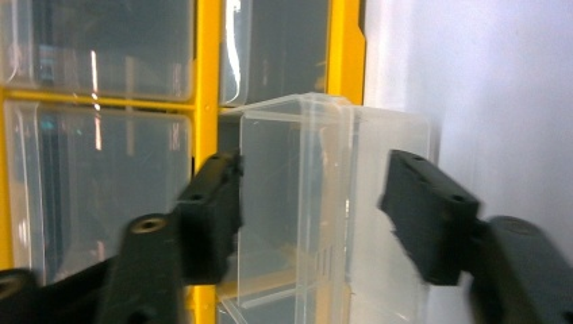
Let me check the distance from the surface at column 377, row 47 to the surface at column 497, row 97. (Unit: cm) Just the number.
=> 8.9
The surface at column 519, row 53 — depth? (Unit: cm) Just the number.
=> 13.4
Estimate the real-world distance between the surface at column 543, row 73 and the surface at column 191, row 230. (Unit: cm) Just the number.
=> 15.6
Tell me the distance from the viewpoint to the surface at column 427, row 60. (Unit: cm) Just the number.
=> 17.3
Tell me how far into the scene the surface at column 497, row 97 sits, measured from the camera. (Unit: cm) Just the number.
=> 14.2
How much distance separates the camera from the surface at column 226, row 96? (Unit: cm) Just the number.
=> 17.2
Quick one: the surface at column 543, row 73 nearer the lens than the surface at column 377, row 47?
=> yep
